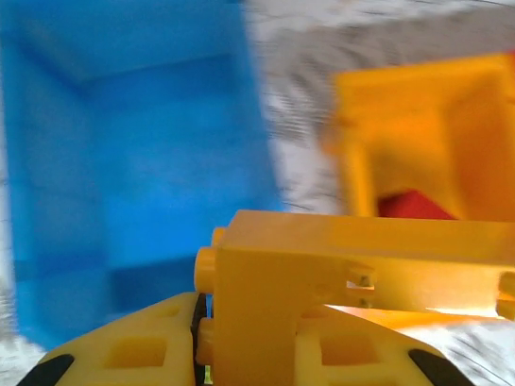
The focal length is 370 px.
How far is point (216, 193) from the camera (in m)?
0.307
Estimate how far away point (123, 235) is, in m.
0.303
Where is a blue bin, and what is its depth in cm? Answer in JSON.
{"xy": [137, 144], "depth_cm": 31.5}
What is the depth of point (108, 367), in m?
0.065
